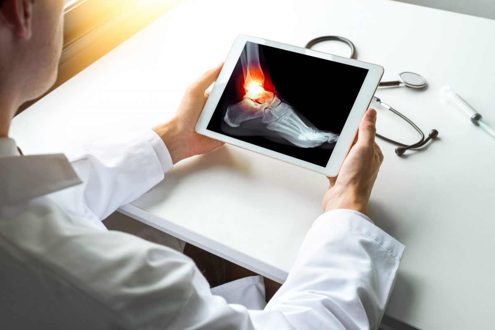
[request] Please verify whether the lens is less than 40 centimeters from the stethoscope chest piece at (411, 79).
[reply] no
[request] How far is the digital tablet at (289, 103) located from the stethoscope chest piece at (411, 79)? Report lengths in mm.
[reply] About 235 millimeters, straight-line.
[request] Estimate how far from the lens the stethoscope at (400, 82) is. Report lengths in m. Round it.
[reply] Close to 1.02 meters.
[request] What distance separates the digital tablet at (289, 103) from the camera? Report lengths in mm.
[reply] It's roughly 907 millimeters from the lens.
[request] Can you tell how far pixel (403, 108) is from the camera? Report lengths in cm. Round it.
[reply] It's roughly 99 centimeters from the lens.
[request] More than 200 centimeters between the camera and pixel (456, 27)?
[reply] no
